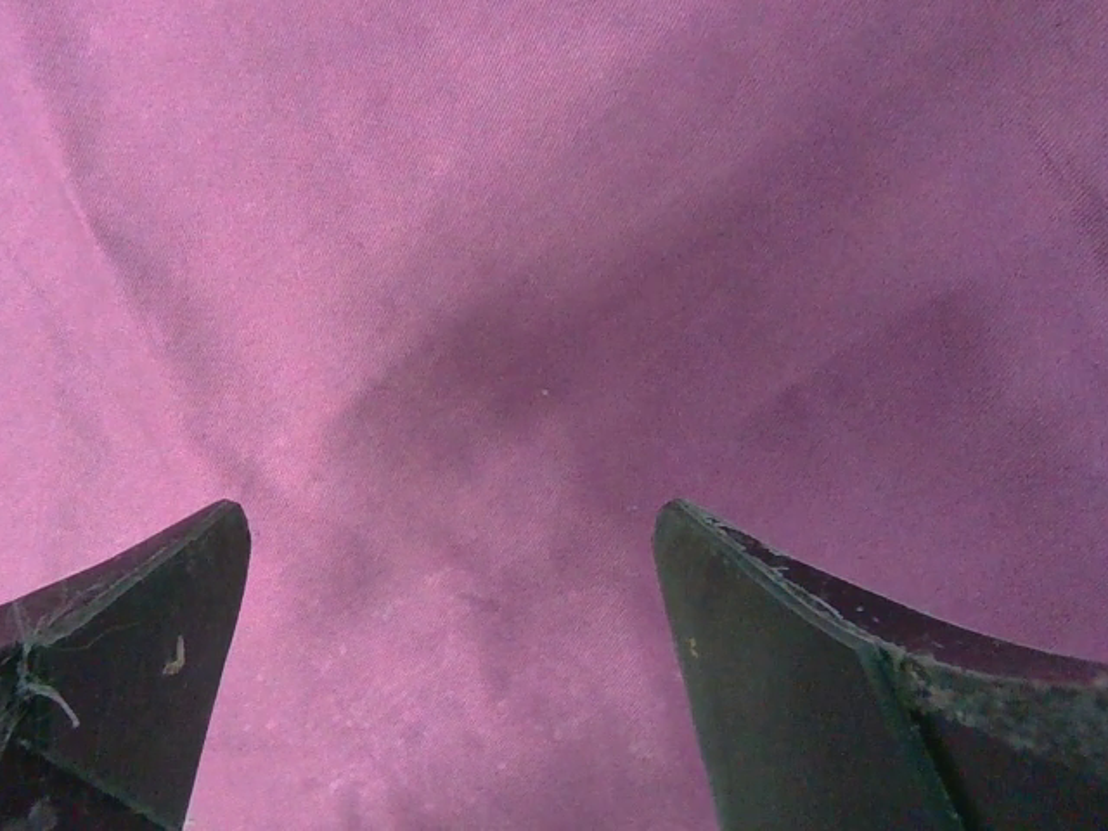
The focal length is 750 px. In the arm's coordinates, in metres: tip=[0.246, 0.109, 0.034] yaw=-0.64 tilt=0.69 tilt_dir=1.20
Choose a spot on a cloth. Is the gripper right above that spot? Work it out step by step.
Cloth: at (459, 276)
Going straight down, the gripper lands at: (478, 475)
Gap right in the picture ≈ -0.005 m
Gap up in the picture ≈ 0.046 m
Picture right, in the arm's axes = (cos(yaw), sin(yaw)) = (cos(-0.64), sin(-0.64)) = (0.802, -0.597)
Picture up, in the arm's axes = (-sin(yaw), cos(yaw)) = (0.597, 0.802)
Move = gap right × picture right + gap up × picture up = -0.005 × (0.802, -0.597) + 0.046 × (0.597, 0.802) = (0.023, 0.040) m
Goal = tip + move = (0.246, 0.109) + (0.023, 0.040) = (0.269, 0.149) m
Length of the move = √(0.023² + 0.040²) = 0.046 m
Lined up (within 0.02 m)? 0.046 ≥ 0.02, so no
